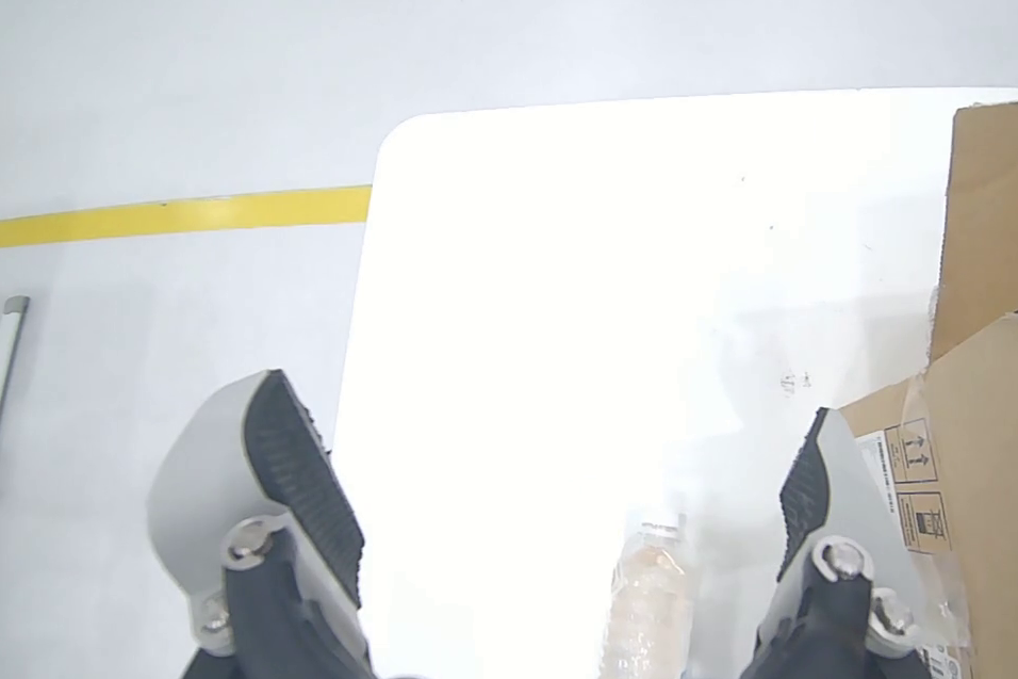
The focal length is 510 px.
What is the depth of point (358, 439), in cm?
46.2
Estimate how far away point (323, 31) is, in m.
1.404
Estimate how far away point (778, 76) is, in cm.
118.0
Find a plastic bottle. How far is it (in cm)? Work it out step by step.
Location: (645, 651)
Edge pixels: (611, 607), (691, 619)
Span in pixels = sqrt((691 - 611)^2 + (619 - 607)^2) = 81 px
Actual span: about 6.1 cm
Depth = focal length * actual span / span in pixels = 510 * 6.1 / 81 = 38.4 cm
